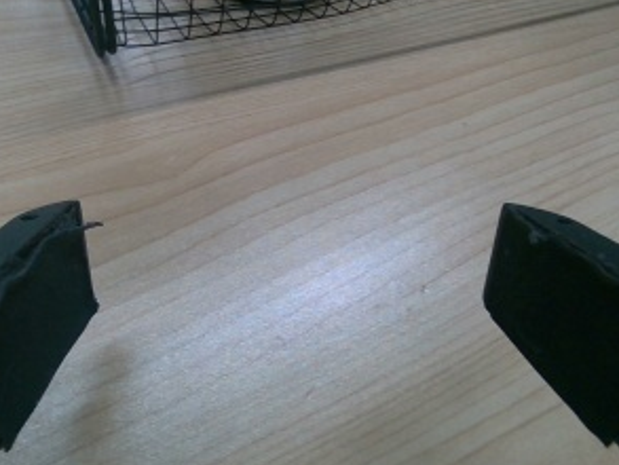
| point (x=60, y=406) distance to camera | 0.107 meters |
| extra camera distance point (x=565, y=174) compared to point (x=345, y=299) | 0.054 meters |
| the basket at (x=98, y=17) distance to camera | 0.159 meters |
| point (x=235, y=155) camera range | 0.163 meters |
| less depth (point (x=205, y=417) vs point (x=605, y=322)) | point (x=605, y=322) |
| point (x=134, y=356) depth from viewpoint | 0.117 meters |
| spatial distance point (x=605, y=322) to the basket at (x=98, y=17) | 0.175 meters |
